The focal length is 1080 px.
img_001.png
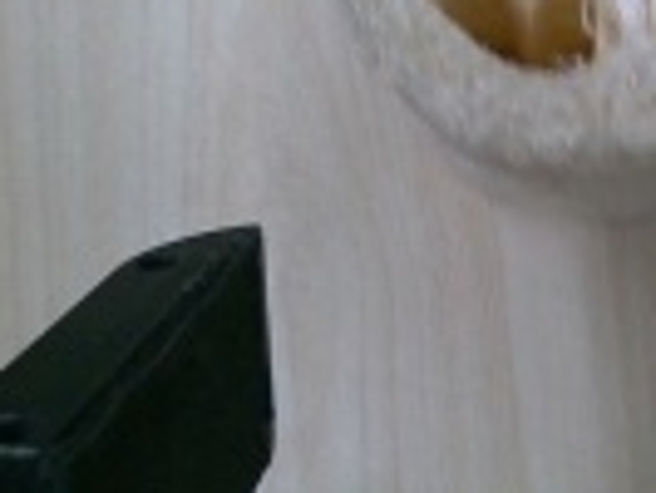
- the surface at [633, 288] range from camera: 183 mm
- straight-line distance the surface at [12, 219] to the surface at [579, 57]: 131 mm
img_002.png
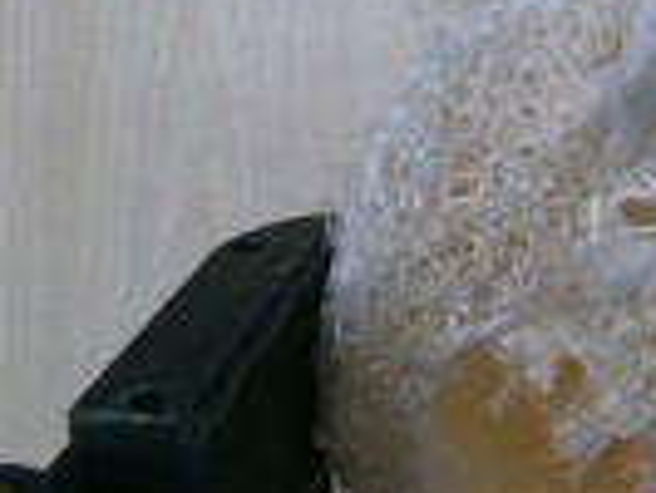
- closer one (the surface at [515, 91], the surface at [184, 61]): The surface at [515, 91]
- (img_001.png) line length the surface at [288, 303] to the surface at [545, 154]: 92 mm
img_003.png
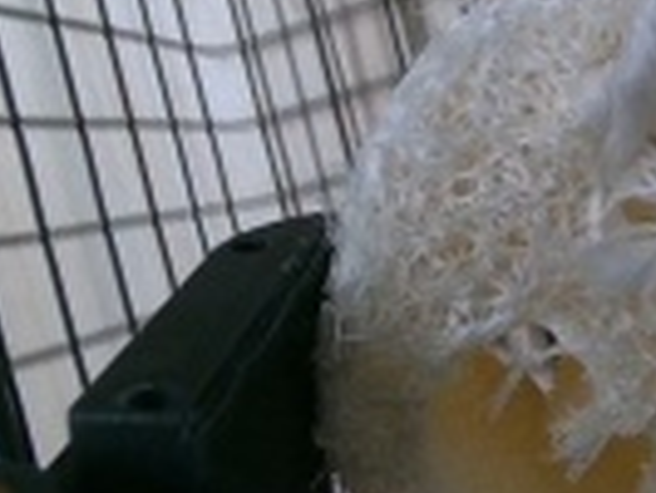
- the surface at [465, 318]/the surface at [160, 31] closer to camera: The surface at [465, 318]
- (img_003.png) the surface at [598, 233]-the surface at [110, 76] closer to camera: The surface at [598, 233]
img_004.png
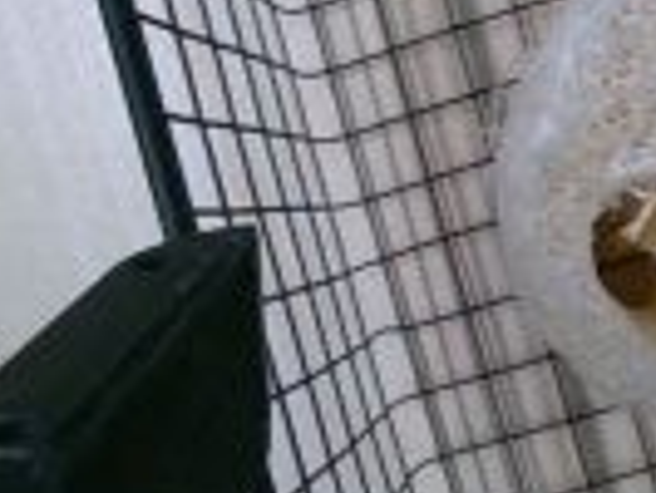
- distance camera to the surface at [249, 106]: 222 mm
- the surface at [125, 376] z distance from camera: 77 mm
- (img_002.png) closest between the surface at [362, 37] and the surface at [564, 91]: The surface at [564, 91]
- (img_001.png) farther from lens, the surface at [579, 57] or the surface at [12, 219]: The surface at [12, 219]
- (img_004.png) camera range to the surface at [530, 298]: 128 mm
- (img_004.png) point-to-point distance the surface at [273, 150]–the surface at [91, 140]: 38 mm
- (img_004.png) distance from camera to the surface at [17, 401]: 73 mm
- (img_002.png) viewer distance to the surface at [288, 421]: 81 mm
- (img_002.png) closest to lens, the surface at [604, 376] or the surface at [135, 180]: The surface at [604, 376]
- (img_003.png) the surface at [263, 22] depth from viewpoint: 189 mm
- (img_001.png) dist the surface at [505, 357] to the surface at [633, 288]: 26 mm
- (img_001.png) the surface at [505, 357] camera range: 188 mm
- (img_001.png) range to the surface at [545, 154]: 115 mm
